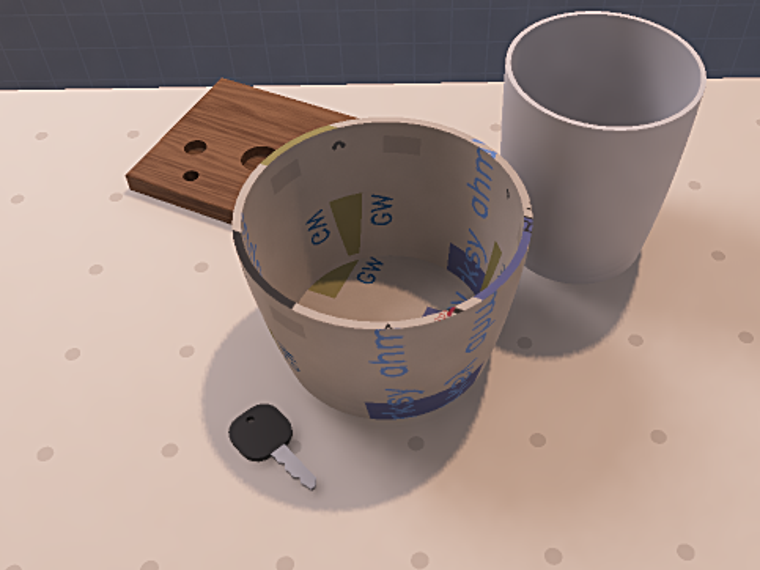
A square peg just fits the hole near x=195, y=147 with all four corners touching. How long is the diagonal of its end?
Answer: roughly 0.014 m
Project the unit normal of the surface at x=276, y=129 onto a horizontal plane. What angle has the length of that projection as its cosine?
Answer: roughly 90 deg
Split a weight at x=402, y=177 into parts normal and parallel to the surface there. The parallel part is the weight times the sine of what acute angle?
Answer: roughly 83 deg
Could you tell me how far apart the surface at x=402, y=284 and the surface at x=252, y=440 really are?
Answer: roughly 0.120 m
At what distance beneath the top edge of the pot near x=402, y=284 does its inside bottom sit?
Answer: roughly 0.084 m
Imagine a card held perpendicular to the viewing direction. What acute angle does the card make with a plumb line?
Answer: roughly 49 deg
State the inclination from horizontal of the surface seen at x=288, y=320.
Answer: roughly 86 deg
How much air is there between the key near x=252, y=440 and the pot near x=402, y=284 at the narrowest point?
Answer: roughly 0.017 m
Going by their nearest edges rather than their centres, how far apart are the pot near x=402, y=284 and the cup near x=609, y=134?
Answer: roughly 0.014 m
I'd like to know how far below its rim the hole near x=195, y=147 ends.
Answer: roughly 0.006 m
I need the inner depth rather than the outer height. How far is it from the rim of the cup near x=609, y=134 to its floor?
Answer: roughly 0.108 m
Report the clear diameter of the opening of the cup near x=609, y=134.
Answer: roughly 0.090 m
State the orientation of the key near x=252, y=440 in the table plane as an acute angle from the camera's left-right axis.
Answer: roughly 49 deg
